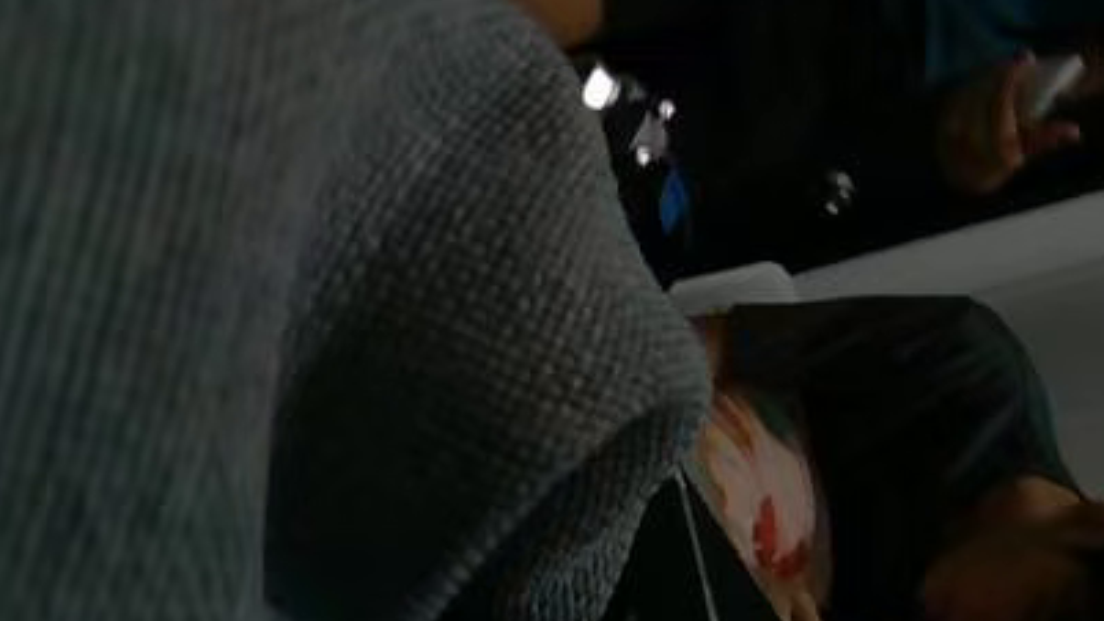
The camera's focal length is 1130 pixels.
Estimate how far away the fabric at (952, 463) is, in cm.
94.3
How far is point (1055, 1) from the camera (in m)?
0.938
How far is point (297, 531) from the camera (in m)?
0.069
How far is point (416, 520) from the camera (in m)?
0.067
